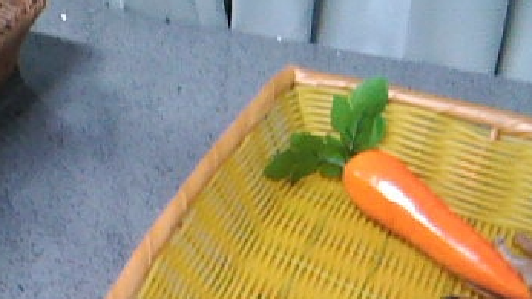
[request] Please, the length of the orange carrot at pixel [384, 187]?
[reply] about 13.1 centimeters
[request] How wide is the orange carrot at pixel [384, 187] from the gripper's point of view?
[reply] about 3.1 centimeters
